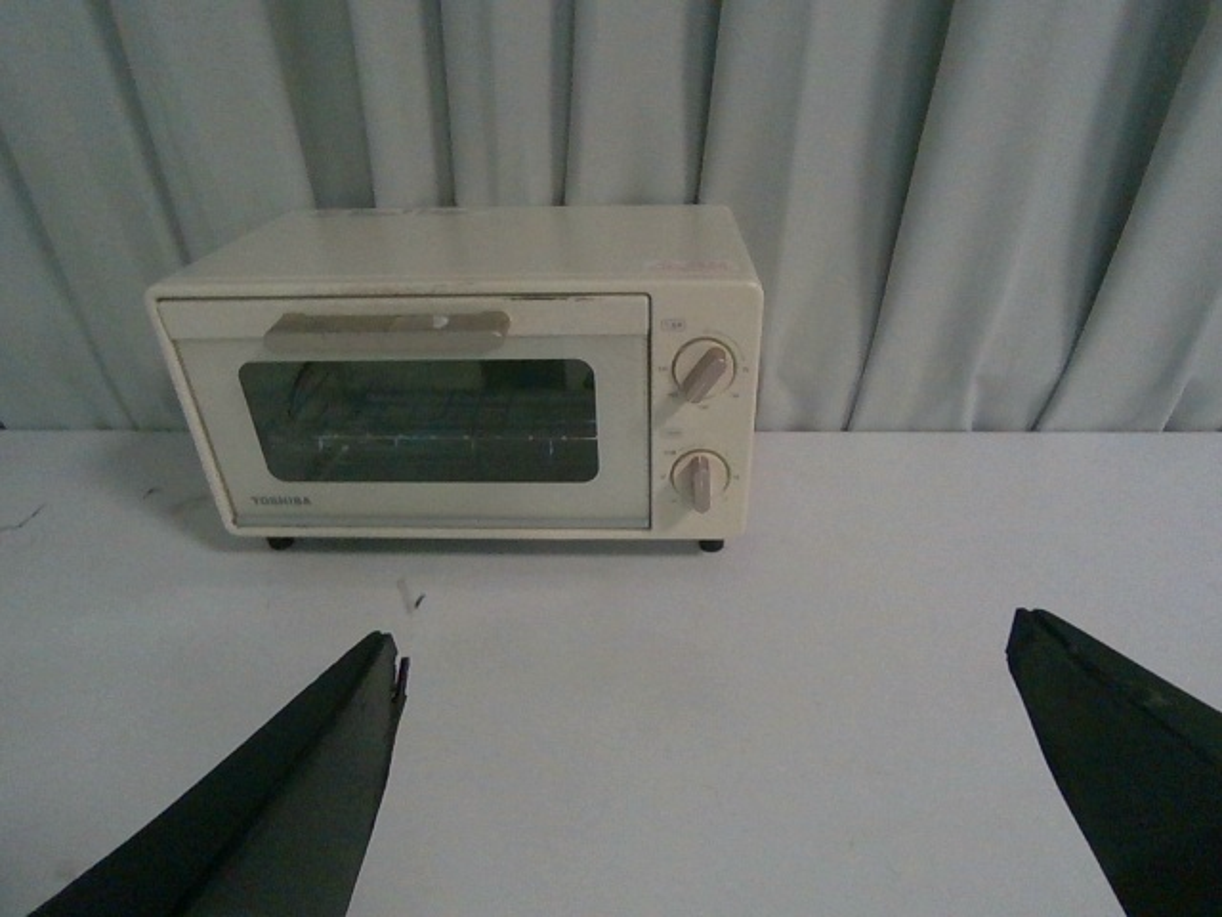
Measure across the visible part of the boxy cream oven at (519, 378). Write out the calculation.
True size: about 32.9 cm
Opposite edges: (174, 378), (755, 378)
Size in pixels = 755 - 174 = 581 px
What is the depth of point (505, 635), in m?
0.48
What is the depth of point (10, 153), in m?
0.52
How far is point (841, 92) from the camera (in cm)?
48.1
